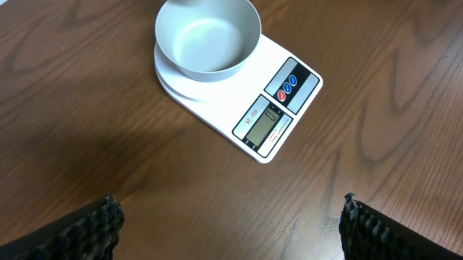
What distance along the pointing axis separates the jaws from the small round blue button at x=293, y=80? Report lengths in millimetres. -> 251 mm
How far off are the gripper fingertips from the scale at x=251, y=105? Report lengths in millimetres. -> 224 mm
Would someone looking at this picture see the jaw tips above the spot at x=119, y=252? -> yes
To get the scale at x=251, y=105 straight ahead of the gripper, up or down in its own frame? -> down
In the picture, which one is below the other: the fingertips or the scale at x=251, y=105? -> the fingertips
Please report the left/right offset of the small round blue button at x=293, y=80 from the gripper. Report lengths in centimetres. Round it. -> 8 cm right
